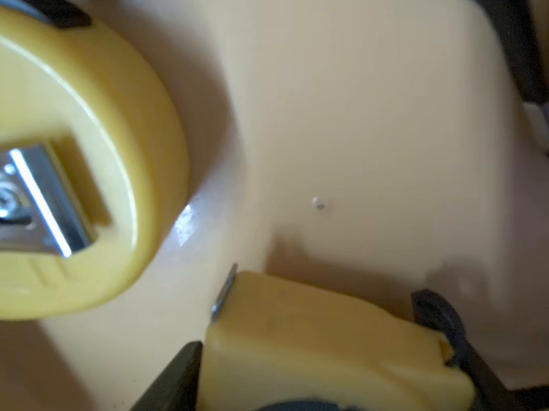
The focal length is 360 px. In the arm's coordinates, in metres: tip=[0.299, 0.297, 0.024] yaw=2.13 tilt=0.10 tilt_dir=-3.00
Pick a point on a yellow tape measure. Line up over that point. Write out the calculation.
Yellow tape measure: at (336, 407)
Where the gripper would land: (323, 367)
Offset right in the image ≈ 0.002 m
Offset up in the image ≈ 0.016 m, after correcting for the viewing angle (in raw pixels, the point is below the landing spot)
Image right, in the arm's axes = (cos(yaw), sin(yaw)) = (cos(2.13), sin(2.13)) = (-0.531, 0.848)
Image up, in the arm's axes = (-sin(yaw), cos(yaw)) = (-0.848, -0.531)
Move = offset right × image right + offset up × image up = 0.002 × (-0.531, 0.848) + 0.016 × (-0.848, -0.531) = (-0.015, -0.007) m
New position = tip + move = (0.299, 0.297) + (-0.015, -0.007) = (0.284, 0.290) m
Distance to move = √((-0.015)² + (-0.007)²) = 0.017 m
Lined up before moving (within 0.02 m)? 0.017 < 0.02, so yes
